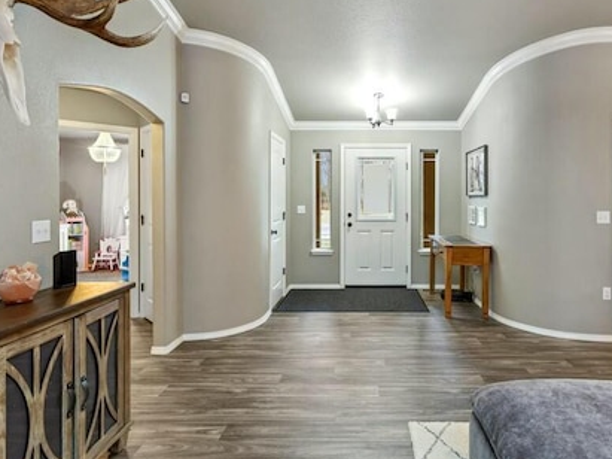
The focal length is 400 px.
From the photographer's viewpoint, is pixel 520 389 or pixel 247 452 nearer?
pixel 520 389

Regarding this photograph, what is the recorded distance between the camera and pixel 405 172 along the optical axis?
19.4ft

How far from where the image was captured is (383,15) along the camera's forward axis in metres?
3.26

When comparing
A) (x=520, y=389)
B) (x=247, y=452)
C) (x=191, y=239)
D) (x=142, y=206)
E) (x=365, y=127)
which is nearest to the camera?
(x=520, y=389)

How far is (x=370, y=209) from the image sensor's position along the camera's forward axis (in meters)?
6.07

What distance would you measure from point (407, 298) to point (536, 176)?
2333 mm

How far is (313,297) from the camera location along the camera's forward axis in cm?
556

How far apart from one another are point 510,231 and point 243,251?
280 centimetres

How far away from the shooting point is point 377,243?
606 centimetres

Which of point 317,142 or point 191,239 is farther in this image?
point 317,142

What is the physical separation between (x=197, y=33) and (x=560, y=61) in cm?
340

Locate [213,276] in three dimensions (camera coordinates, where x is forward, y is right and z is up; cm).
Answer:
(399, -84, -43)

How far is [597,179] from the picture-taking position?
3.34 m

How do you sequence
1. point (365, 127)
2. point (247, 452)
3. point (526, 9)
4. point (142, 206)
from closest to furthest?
1. point (247, 452)
2. point (526, 9)
3. point (142, 206)
4. point (365, 127)

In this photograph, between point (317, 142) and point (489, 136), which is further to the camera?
point (317, 142)

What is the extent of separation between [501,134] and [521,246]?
1.29m

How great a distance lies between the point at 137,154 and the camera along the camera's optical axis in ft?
15.0

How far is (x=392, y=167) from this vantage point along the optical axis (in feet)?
19.5

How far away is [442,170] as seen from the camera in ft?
19.2

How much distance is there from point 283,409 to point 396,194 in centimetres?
402

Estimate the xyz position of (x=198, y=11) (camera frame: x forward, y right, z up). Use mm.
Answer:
(3393, -874, 1840)

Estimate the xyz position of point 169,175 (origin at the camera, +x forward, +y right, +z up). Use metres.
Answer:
(3.67, -1.16, 0.49)

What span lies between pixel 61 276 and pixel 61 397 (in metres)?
0.60
